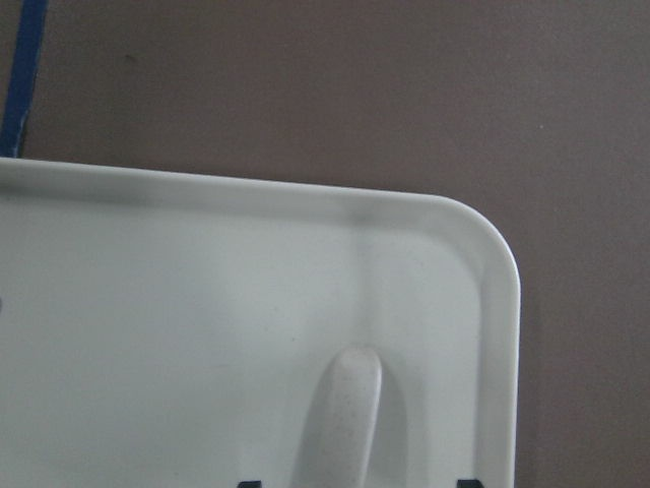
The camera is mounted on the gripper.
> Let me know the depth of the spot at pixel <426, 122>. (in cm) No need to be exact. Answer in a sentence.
From the lens, the spot at pixel <426, 122> is about 19 centimetres away.
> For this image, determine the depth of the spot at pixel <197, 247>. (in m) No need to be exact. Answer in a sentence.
The camera is separated from the spot at pixel <197, 247> by 0.18 metres.
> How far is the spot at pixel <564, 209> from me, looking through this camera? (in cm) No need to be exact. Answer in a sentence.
The camera sees the spot at pixel <564, 209> at a depth of 18 centimetres.
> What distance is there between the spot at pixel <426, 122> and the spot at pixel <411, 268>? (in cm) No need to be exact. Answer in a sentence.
The segment joining the spot at pixel <426, 122> and the spot at pixel <411, 268> has a length of 6 centimetres.
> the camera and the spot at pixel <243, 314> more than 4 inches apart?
Yep.
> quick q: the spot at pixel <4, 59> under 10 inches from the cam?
Yep.
